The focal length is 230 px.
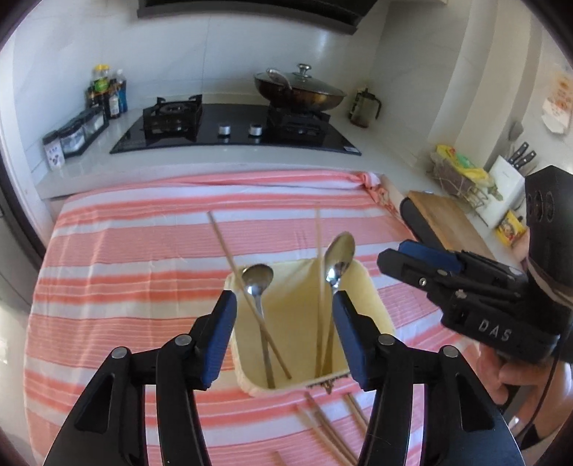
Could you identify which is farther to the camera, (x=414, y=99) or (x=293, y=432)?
(x=414, y=99)

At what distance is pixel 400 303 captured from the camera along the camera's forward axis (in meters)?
0.38

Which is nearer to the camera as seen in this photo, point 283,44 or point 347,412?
point 347,412

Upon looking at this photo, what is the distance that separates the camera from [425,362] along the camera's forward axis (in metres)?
0.07

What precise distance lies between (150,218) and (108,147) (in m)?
0.34

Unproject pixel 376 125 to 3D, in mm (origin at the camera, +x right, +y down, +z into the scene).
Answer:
(422, -506, 920)

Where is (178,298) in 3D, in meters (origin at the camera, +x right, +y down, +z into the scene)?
(-0.163, 0.099, 0.307)

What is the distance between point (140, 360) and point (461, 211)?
794 millimetres

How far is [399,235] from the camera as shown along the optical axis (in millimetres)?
516

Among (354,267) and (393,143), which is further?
(393,143)

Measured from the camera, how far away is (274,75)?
0.40m

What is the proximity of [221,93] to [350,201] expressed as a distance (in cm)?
75.3

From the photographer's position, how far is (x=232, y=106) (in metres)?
0.81

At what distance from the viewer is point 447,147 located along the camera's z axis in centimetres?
67.1

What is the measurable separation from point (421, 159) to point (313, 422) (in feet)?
2.90

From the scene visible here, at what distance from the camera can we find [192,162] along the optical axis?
1.543 ft

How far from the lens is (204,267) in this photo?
0.35 metres
